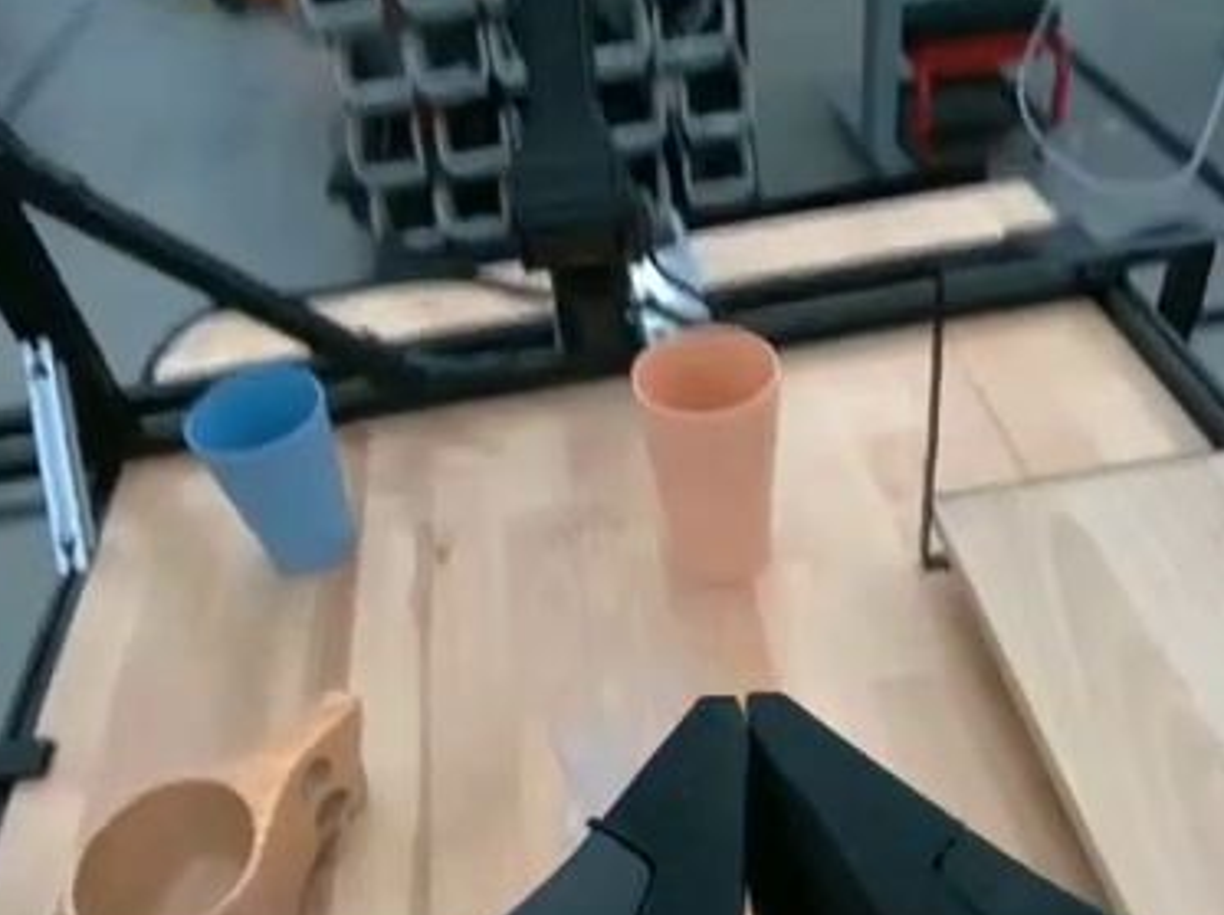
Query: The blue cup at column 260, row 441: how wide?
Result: About 7 cm.
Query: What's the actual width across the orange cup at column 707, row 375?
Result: Something like 6 cm.
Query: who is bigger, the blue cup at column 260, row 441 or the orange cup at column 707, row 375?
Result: The bigger one is the orange cup.
